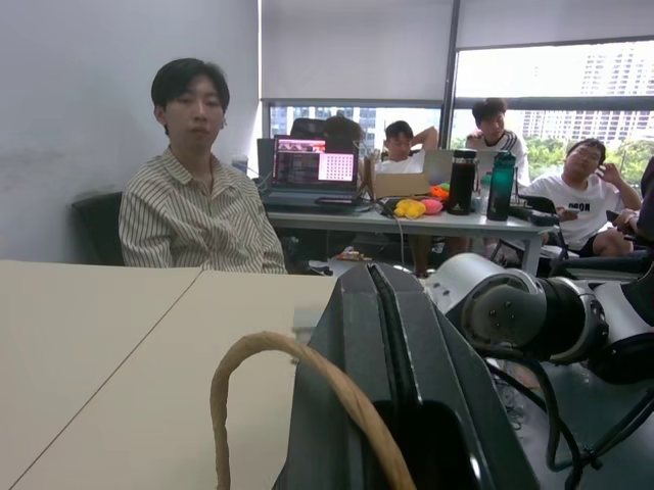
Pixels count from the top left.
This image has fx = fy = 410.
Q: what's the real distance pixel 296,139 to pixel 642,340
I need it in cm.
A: 124.2 cm.
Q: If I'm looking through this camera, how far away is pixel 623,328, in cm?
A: 31.0 cm.
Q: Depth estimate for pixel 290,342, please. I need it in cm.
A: 7.0 cm.
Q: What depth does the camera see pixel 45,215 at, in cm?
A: 94.7 cm.
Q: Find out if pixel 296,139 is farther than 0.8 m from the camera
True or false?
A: True.
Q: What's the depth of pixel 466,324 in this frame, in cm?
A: 29.7 cm.
